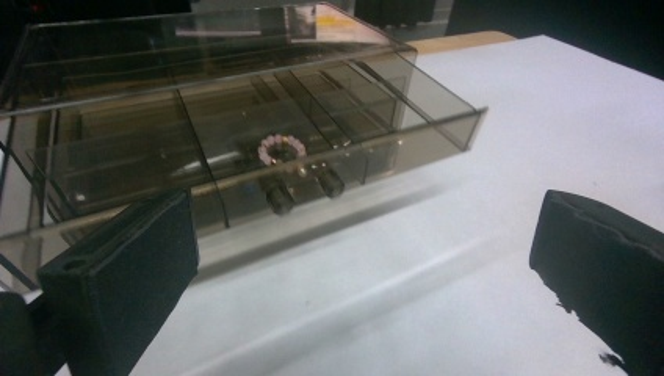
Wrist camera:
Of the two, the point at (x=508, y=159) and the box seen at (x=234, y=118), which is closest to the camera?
The box seen at (x=234, y=118).

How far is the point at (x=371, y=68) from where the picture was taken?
About 0.224 m.

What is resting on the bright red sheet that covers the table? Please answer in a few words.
The sheet is white, not red.

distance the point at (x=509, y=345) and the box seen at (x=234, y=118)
About 0.204 m.

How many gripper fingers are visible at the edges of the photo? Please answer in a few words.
Two gripper fingers

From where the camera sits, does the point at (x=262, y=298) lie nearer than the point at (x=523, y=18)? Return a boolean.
True

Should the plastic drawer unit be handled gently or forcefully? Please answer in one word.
Gently

